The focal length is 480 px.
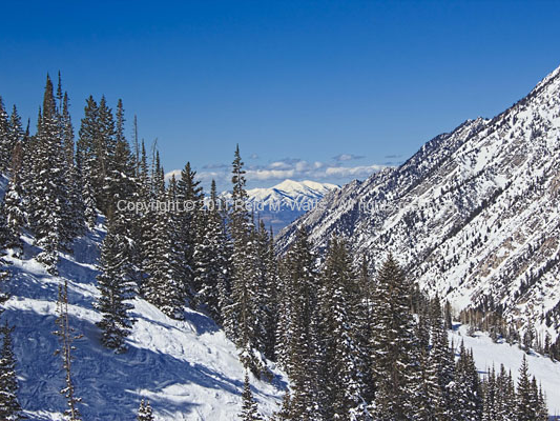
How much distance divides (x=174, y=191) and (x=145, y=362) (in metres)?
34.4

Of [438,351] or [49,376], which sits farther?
[438,351]

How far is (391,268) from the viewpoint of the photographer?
40628 millimetres

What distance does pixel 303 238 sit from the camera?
5259 cm

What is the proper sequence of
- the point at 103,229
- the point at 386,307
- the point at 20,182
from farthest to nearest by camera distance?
the point at 103,229
the point at 20,182
the point at 386,307

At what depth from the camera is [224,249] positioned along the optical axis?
6185cm

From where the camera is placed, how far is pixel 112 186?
68.4 metres

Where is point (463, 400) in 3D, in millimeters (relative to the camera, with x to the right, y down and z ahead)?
(23804, 24555, 61298)

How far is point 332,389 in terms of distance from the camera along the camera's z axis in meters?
41.8

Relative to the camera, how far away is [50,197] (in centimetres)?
4530

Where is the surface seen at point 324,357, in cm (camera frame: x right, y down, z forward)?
(408, 1354, 4394)

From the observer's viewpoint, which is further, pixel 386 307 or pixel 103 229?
pixel 103 229

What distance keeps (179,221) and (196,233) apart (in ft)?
9.07

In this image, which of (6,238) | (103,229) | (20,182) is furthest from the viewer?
(103,229)

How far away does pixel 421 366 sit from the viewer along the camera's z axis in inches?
1626

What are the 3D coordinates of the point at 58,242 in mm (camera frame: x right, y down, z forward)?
(-20666, 2993, 44787)

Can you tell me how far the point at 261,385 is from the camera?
47974 mm

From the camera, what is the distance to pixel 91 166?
72672mm

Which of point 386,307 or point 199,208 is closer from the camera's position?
point 386,307

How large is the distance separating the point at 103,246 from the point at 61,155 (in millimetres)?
18055

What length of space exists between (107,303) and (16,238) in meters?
8.70

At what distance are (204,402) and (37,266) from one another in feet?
62.5

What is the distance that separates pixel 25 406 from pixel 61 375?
4006 millimetres
